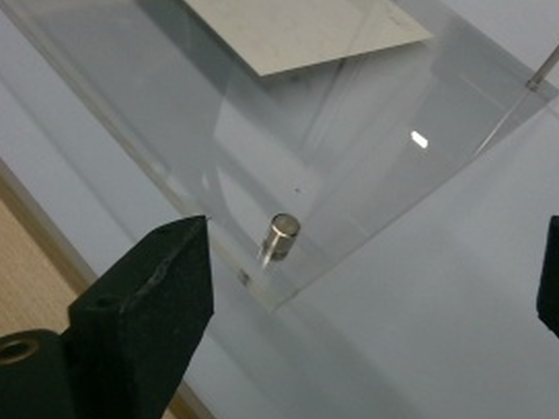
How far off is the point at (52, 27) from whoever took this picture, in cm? ~20.4 centimeters
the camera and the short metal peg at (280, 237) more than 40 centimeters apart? No
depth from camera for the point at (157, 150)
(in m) ~0.176 meters
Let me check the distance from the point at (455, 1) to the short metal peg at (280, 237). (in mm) ~254 millimeters
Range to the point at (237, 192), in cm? ~17.1 centimeters
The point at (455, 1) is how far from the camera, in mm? ~305 millimeters
